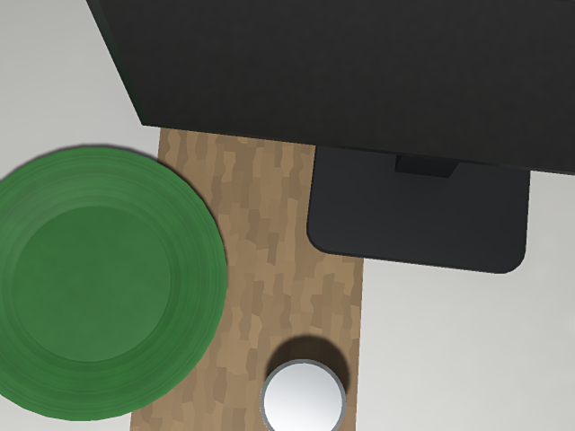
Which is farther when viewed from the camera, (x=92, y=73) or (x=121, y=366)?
(x=92, y=73)

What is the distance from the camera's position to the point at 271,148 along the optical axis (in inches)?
37.33

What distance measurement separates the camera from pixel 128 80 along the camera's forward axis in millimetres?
739

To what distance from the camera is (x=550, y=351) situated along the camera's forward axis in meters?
0.906

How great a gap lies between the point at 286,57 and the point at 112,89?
358 millimetres

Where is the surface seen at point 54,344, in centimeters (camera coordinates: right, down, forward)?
(-22.7, 12.5, 89.7)

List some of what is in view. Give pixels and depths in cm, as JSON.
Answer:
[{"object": "monitor", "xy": [374, 100], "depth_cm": 71.6}, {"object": "plate", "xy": [103, 283], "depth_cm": 91.1}]

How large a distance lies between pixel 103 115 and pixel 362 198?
0.281 meters

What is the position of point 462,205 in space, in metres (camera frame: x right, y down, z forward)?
(0.175, -0.010, 0.926)

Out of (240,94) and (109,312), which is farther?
(109,312)

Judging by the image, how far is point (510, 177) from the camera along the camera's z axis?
3.062 feet

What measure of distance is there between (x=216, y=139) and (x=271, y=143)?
0.057 metres

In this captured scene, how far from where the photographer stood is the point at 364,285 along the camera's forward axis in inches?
36.17

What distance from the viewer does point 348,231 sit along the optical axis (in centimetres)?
91.9

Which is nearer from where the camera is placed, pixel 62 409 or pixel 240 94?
pixel 240 94

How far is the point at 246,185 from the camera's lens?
93.9 centimetres

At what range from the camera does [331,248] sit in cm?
91.5

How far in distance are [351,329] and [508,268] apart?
0.166 metres
